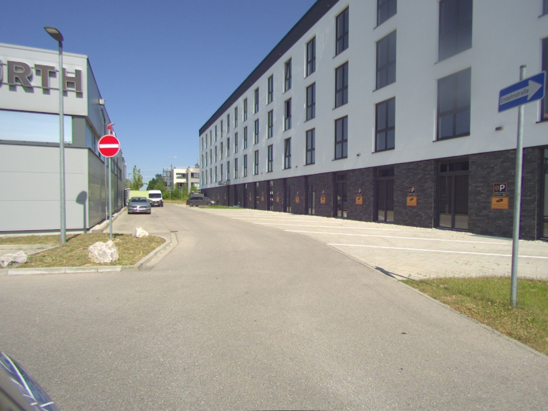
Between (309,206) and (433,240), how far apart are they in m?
14.7

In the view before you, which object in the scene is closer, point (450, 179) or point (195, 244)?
point (195, 244)

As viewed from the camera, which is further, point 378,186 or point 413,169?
point 378,186

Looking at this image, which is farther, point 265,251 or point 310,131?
point 310,131

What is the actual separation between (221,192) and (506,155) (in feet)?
140

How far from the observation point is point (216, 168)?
53.5m

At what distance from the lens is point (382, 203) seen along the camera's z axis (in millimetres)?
17752

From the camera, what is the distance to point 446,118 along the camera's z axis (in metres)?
13.9

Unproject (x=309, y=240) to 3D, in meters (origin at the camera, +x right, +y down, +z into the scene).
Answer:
(1.10, 1.07, 10.53)

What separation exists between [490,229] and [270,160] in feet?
73.8

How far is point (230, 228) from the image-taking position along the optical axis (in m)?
15.7

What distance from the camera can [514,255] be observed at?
24.4ft

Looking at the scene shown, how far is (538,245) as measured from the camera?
9.00 metres

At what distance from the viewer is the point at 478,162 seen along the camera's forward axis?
12088 millimetres

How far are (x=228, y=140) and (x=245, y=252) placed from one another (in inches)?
1553

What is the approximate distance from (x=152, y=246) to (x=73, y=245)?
2080 millimetres

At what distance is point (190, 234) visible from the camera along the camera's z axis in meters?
12.9

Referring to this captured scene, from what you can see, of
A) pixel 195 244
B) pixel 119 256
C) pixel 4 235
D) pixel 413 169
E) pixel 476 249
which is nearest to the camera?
pixel 119 256

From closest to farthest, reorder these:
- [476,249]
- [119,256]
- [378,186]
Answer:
[119,256]
[476,249]
[378,186]

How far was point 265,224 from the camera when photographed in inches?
686

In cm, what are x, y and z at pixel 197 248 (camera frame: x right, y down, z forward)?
(-202, 112, 922)

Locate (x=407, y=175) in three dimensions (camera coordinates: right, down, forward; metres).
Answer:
(6.12, -1.33, 15.39)

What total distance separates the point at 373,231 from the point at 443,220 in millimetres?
3458
